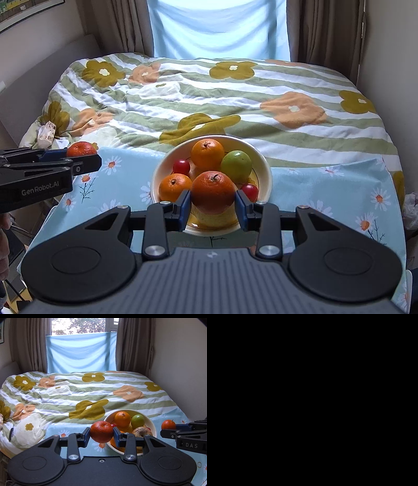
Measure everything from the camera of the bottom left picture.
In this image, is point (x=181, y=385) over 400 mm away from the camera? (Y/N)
Y.
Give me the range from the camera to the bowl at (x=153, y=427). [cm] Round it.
32 cm.
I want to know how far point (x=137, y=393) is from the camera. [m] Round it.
0.86 m.
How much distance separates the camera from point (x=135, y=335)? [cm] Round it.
104 cm.
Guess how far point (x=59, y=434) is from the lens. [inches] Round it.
13 in.
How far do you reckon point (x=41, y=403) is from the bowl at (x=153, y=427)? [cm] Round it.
87 cm.
